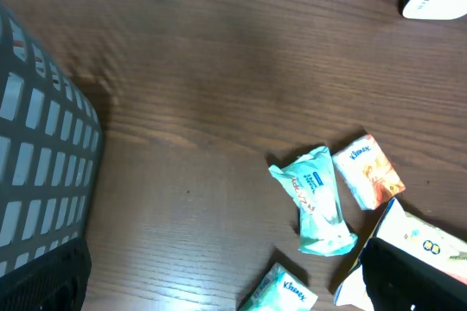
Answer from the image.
[request] If x were measured leftward from the right edge, which of the grey basket at (x=25, y=135) and the image centre would have the higher x, the centre or the object?
[reply] the object
[request] Would a small leftward shift of the gripper, as seen by the wrist camera, take it toward or away from the green packet at (x=305, y=177)?
[reply] away from
[request] If the grey basket at (x=25, y=135) slid sideways at a constant speed, which way, left or right, would get it out of the photo later?
[reply] right
